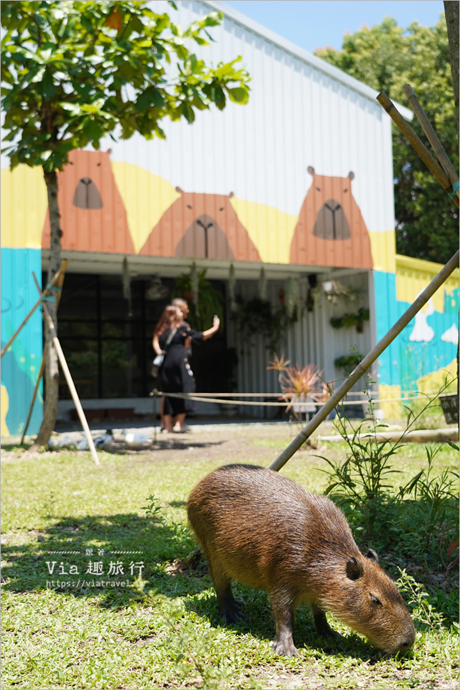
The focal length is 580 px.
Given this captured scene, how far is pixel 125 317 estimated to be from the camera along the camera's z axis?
16328 millimetres

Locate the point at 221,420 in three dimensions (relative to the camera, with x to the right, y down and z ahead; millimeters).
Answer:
(-219, 1874, 14297)

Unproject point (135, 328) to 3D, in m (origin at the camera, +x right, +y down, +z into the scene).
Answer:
(-2.69, -0.46, 16.39)

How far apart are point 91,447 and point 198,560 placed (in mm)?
4069

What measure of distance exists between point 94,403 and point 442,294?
31.1ft

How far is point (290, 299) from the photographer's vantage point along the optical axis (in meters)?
13.7

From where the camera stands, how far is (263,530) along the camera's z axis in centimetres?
256

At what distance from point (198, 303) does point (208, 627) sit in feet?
36.0

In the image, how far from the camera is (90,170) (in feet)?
35.0

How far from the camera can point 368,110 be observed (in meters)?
13.6

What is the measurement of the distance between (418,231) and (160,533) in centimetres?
2097

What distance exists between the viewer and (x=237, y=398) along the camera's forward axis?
52.9ft

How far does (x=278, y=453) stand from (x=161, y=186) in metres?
6.06

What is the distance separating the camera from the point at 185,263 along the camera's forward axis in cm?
1243

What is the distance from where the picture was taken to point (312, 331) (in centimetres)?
1455

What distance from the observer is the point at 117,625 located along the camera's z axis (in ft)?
9.14

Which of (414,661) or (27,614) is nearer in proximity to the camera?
(414,661)

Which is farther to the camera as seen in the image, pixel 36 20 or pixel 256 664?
pixel 36 20

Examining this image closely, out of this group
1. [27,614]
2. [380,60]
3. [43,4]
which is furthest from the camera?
[380,60]

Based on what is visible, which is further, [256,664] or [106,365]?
[106,365]

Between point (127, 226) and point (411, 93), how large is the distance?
8.48 metres

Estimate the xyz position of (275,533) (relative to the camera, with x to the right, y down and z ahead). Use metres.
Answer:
(0.20, 0.82, 2.53)

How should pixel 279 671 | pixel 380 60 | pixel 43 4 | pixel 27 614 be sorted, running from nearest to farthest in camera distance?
pixel 279 671
pixel 27 614
pixel 43 4
pixel 380 60
